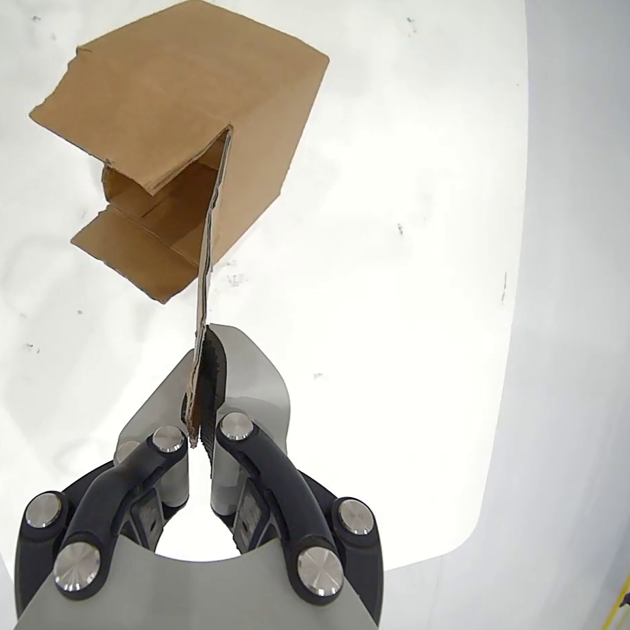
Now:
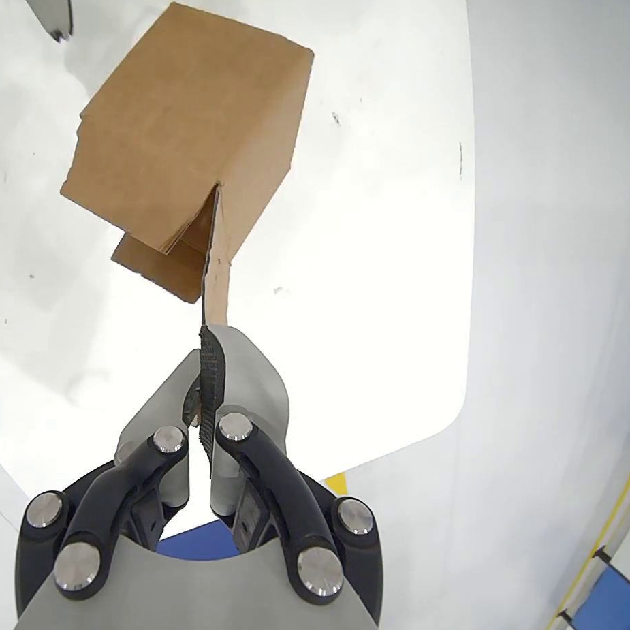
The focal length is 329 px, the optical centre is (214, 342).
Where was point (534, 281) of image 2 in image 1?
[534, 404]
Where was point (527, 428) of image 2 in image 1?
[514, 554]
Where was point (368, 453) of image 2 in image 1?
hidden
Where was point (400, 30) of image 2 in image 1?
[468, 165]
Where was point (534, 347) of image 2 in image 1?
[529, 470]
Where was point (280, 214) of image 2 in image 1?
[333, 303]
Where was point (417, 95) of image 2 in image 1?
[474, 223]
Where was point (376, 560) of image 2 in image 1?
on the gripper
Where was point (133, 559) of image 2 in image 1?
on the gripper
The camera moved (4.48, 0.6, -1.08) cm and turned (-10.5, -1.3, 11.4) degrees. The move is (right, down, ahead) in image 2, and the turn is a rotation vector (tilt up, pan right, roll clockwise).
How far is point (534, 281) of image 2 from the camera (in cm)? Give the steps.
Match in image 1: (534, 404)
Lens distortion: too large to triangulate
Depth by eye ≈ 119.9 cm
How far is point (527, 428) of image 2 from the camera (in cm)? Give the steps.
Match in image 1: (514, 554)
Lens distortion: too large to triangulate
Depth by eye ≈ 158.5 cm
